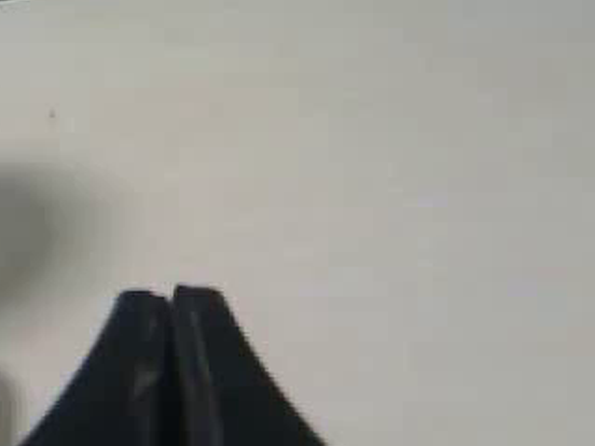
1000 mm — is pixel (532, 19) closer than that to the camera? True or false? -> true
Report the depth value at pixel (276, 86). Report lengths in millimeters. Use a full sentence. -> The z-distance from the camera to pixel (276, 86) is 526 mm.
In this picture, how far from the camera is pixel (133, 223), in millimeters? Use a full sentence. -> The camera is separated from pixel (133, 223) by 436 mm.
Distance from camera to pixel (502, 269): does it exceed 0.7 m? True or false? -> false
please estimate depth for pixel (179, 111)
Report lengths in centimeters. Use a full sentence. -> From the lens, pixel (179, 111) is about 51.2 cm away.
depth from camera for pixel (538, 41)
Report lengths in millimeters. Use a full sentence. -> The distance from the camera to pixel (538, 41) is 547 mm.
